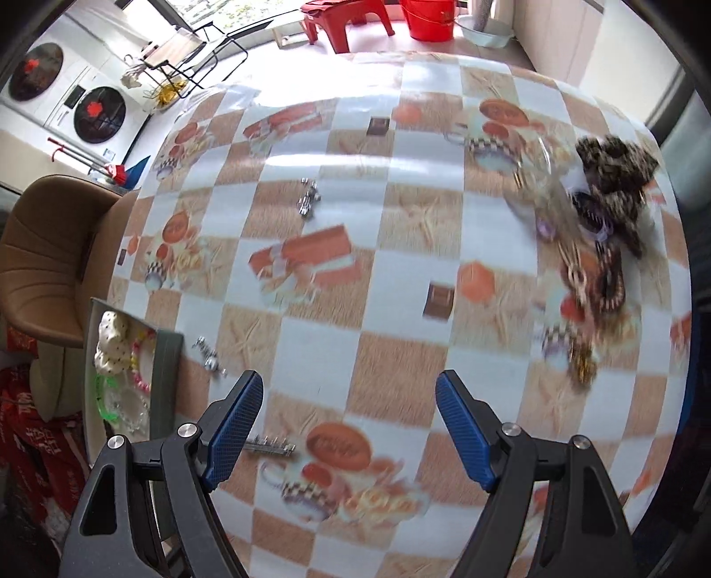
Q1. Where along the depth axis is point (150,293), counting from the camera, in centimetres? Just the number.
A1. 27.7

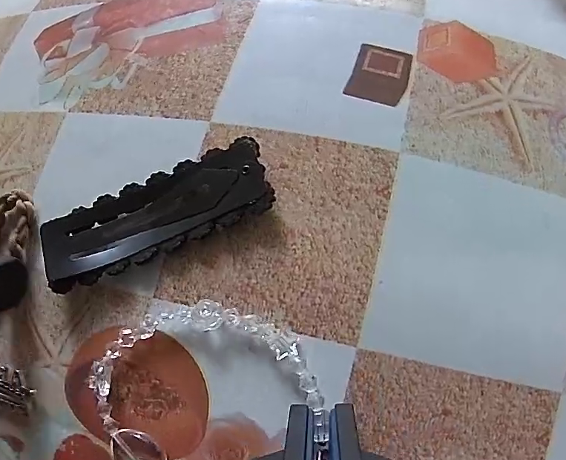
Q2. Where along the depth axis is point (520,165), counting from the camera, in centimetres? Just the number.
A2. 14.0

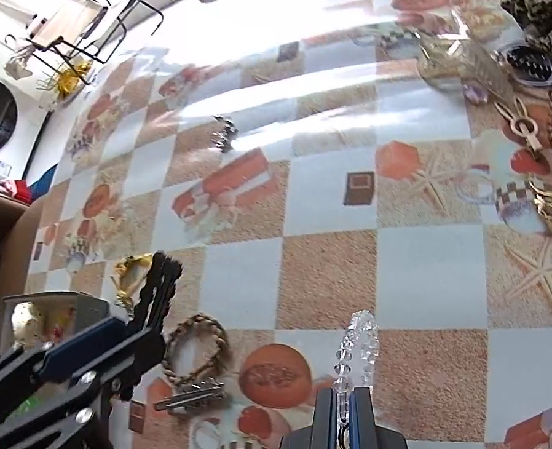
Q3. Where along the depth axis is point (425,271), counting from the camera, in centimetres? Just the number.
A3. 21.1

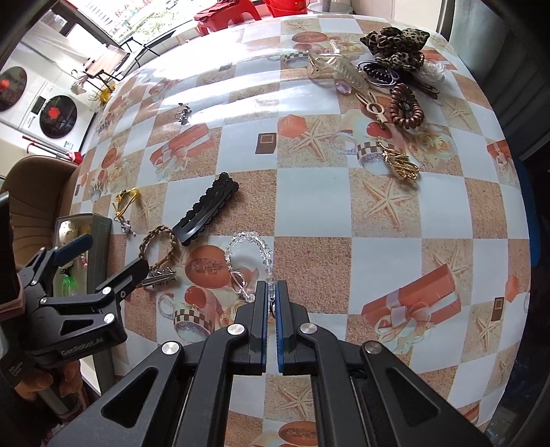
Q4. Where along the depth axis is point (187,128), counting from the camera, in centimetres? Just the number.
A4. 23.8

